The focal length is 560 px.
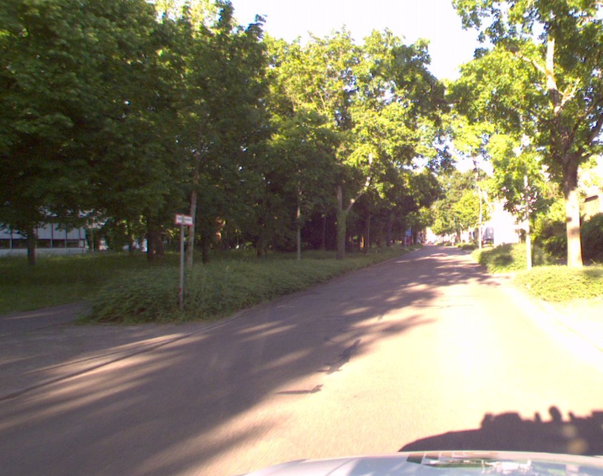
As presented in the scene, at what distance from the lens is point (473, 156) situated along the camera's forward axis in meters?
40.3

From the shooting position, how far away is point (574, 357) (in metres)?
6.72

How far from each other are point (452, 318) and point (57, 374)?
6505 millimetres

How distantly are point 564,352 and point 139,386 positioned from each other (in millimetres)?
5328

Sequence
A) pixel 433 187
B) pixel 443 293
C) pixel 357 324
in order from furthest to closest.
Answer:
pixel 433 187 > pixel 443 293 > pixel 357 324

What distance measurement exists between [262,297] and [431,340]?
779cm

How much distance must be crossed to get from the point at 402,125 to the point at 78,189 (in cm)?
1988

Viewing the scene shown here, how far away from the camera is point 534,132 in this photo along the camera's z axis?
16.9 meters

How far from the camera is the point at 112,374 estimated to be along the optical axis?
26.6 feet

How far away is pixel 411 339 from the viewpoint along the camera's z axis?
8.78m

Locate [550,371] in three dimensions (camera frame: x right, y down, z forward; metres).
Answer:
(2.93, 1.57, 6.10)

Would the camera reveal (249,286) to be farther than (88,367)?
Yes

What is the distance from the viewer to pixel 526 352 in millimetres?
7199

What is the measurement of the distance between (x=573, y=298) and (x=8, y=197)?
16.6 metres

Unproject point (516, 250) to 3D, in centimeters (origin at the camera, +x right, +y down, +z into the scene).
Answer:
(998, 60, 2436)

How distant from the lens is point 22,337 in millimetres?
11408

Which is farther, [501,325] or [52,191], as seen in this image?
[52,191]

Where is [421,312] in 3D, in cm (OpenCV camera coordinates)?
(270, 162, 1210)

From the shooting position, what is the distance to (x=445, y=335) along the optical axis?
29.2 ft

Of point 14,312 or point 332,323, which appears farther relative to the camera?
point 14,312

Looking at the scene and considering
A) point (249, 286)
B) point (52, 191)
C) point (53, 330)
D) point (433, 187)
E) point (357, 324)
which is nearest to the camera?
point (357, 324)

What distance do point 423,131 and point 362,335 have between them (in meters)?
26.0

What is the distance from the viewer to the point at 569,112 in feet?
44.3
